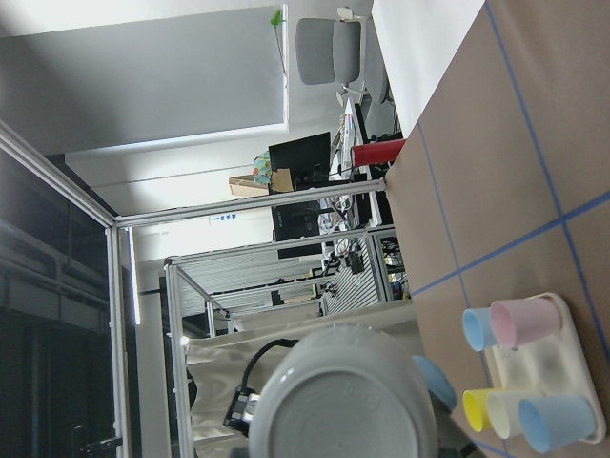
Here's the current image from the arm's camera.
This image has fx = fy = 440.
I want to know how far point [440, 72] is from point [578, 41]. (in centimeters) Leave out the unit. 65.3
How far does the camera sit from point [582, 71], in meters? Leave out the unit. 0.568
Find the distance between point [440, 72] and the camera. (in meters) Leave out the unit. 1.195
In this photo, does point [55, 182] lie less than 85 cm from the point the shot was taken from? no
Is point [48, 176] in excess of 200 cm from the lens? no
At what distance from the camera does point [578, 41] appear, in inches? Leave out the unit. 22.3
